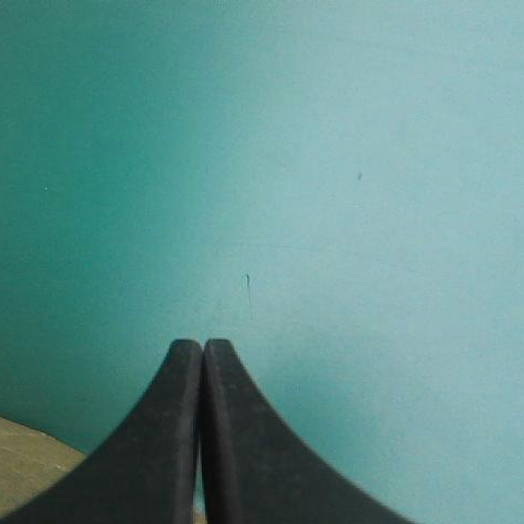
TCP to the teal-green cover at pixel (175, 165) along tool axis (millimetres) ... 236
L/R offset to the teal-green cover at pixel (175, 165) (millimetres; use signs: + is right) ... -15
